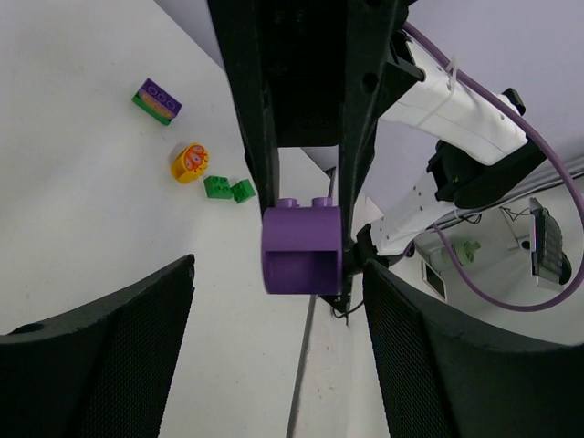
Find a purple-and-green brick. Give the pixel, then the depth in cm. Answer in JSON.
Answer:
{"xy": [157, 100], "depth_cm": 53.3}

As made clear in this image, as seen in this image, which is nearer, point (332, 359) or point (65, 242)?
point (65, 242)

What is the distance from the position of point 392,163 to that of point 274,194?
0.777 metres

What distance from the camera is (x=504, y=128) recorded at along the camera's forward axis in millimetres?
356

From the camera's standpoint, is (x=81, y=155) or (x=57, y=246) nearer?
(x=57, y=246)

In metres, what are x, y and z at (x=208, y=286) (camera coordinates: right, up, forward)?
(-0.118, -0.095, 0.514)

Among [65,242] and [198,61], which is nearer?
[65,242]

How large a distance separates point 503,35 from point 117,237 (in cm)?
72.0

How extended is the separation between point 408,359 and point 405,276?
97.0cm

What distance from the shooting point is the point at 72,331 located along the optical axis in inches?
2.87

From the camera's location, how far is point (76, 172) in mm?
434

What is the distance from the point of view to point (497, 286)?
1285mm

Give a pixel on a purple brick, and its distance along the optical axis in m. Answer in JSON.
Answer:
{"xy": [301, 248], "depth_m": 0.147}

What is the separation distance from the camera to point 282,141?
8.72 inches

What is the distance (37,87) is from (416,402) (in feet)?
1.764

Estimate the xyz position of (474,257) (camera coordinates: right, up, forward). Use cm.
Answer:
(62.1, -12.3, 119.6)

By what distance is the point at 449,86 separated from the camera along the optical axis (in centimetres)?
31.3

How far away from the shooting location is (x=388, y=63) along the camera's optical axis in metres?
0.266

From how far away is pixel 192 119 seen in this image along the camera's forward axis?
2.036 feet
